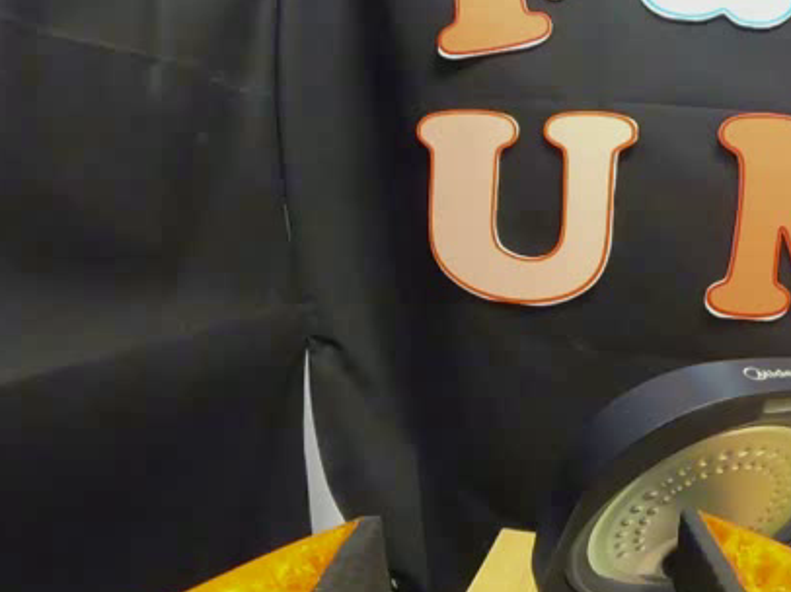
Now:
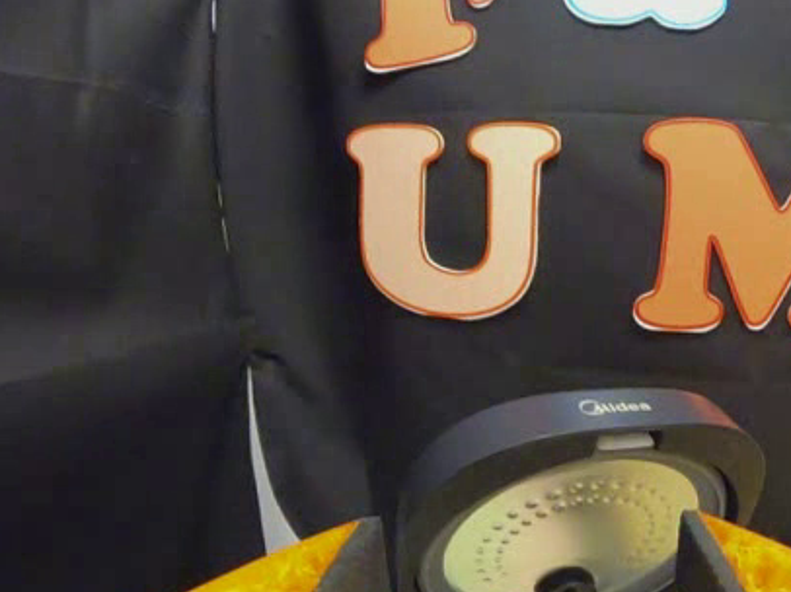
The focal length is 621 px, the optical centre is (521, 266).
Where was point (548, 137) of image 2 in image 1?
[625, 127]
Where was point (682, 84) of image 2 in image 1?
[753, 80]
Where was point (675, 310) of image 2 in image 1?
[745, 298]
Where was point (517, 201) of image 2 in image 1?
[593, 189]
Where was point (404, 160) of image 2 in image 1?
[478, 146]
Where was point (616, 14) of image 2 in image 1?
[690, 10]
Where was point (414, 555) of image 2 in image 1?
[577, 526]
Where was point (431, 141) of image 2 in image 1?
[506, 128]
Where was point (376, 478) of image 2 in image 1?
[429, 465]
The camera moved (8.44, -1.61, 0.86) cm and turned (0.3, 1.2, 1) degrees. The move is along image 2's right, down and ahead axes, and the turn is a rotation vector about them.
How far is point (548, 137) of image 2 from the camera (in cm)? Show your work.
In image 1: (625, 127)
Lens distortion: too large to triangulate
Estimated depth ≈ 84.9 cm
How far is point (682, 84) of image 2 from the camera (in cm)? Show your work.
In image 1: (753, 80)
Lens distortion: too large to triangulate
Estimated depth ≈ 79.7 cm
